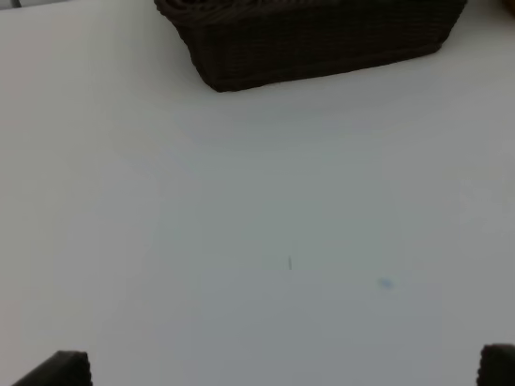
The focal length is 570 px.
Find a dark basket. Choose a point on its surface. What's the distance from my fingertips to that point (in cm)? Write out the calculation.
Where the fingertips would meet: pixel (282, 366), depth ≈ 12.4 cm
Dark basket: pixel (318, 42), depth ≈ 51.4 cm
Ahead = object depth − fingertip depth = 51.4 − 12.4 = 39.0 cm
Right of the fingertips ≈ 4.3 cm
Down from the fingertips ≈ -19.8 cm
Distance = √(ahead² + right² + down²) = √(39.0² + 4.3² + (-19.8)²) = 43.9 cm
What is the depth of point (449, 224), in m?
0.457
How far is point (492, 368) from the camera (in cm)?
11.1
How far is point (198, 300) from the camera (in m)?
0.422
